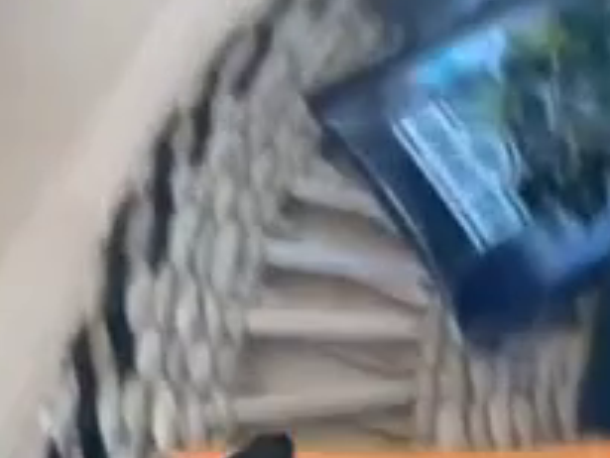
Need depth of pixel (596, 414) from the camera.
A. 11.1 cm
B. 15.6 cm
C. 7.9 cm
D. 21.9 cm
B

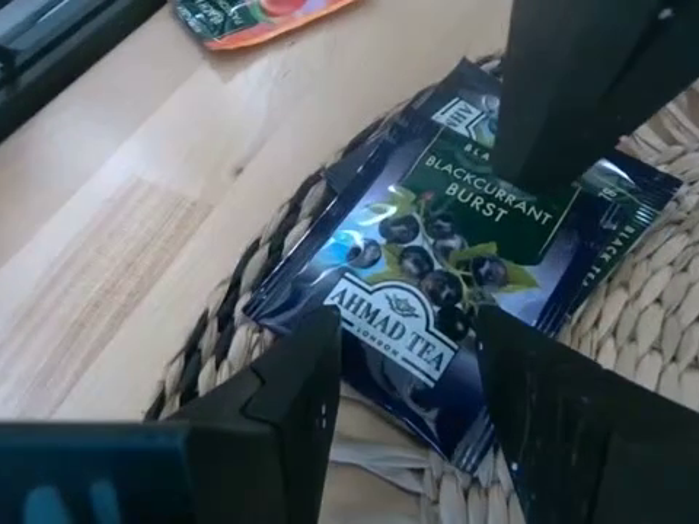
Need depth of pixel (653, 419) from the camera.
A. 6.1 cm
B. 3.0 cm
A

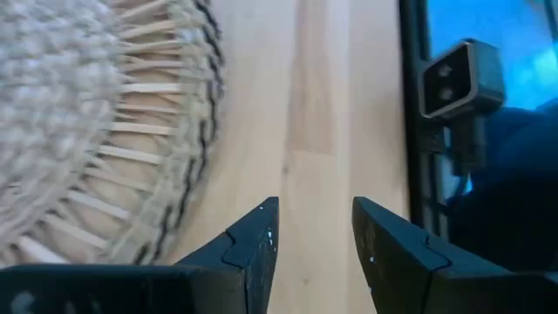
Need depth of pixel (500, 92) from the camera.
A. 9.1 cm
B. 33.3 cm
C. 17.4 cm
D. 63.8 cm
C

